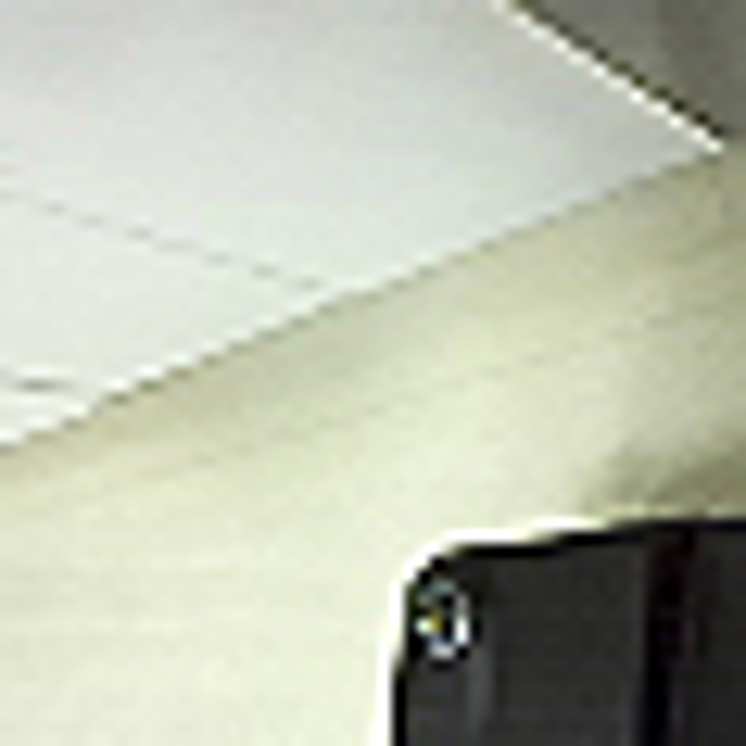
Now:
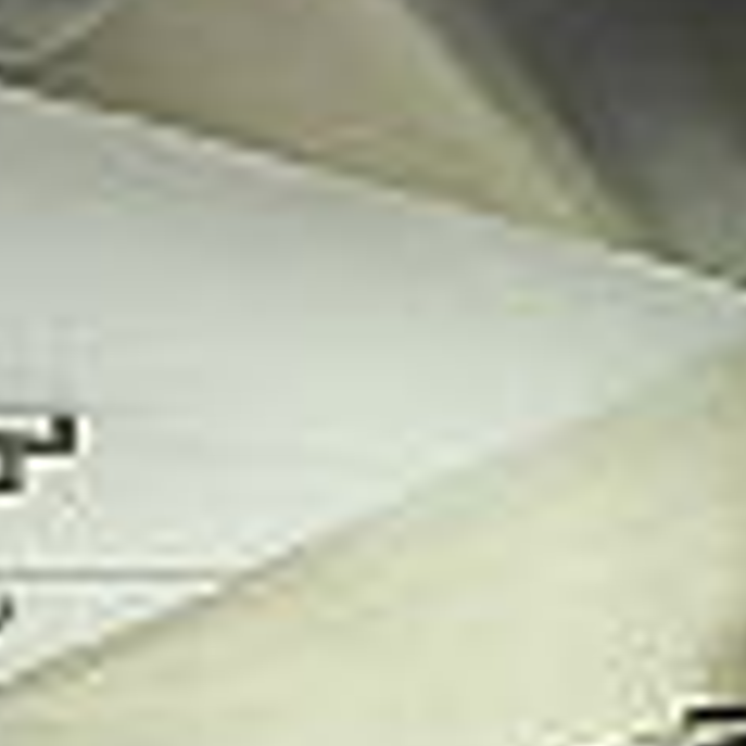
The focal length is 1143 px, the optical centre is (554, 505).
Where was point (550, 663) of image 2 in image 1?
[429, 494]
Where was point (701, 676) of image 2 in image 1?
[575, 507]
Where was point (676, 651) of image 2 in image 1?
[553, 486]
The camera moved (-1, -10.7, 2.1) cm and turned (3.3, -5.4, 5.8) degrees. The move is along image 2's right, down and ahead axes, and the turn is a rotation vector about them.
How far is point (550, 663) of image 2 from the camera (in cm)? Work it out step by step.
In image 1: (429, 494)
Lens distortion: small
Corrected for the turn = (429, 494) rotated by (-3.3, 5.4, -5.8) degrees = (540, 567)
Shift in y = 567 − 663 = -96 px
Pixels from centre = 567 − 505 = 62 px
Depth = (focal length × move down − pixels from centre × move ahead) / shift = (1143 × (-10.7) − 62 × 2.1) / (-96) = (-12230.1 − 130.2) / (-96) = -12360.3 / (-96) = 128.8 cm
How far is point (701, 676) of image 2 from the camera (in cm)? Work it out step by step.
In image 1: (575, 507)
Lens distortion: small
Corrected for the turn = (575, 507) rotated by (-3.3, 5.4, -5.8) degrees = (687, 565)
Shift in y = 565 − 676 = -111 px
Pixels from centre = 565 − 505 = 60 px
Depth = (focal length × move down − pixels from centre × move ahead) / shift = (1143 × (-10.7) − 60 × 2.1) / (-111) = (-12230.1 − 126) / (-111) = -12356.1 / (-111) = 111.3 cm
